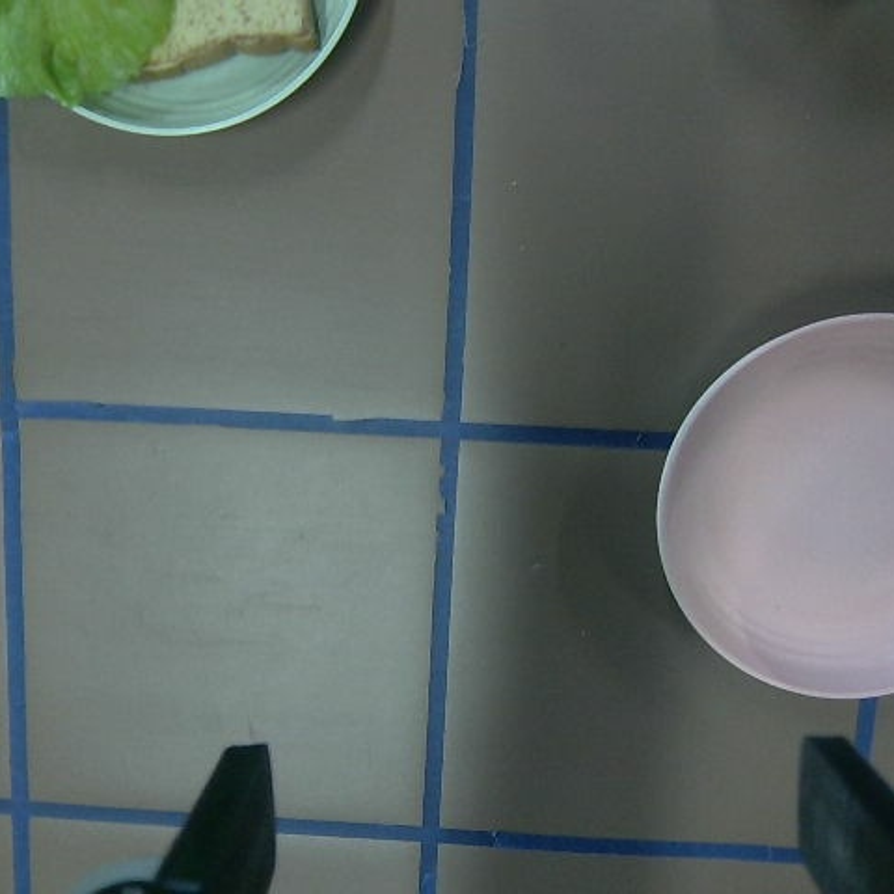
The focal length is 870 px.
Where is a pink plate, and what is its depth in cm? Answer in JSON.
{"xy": [816, 466], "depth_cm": 46.4}
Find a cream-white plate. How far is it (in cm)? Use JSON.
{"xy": [224, 94], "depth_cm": 44.2}
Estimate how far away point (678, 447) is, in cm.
45.0
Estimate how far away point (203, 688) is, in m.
0.510
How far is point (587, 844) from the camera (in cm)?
52.3
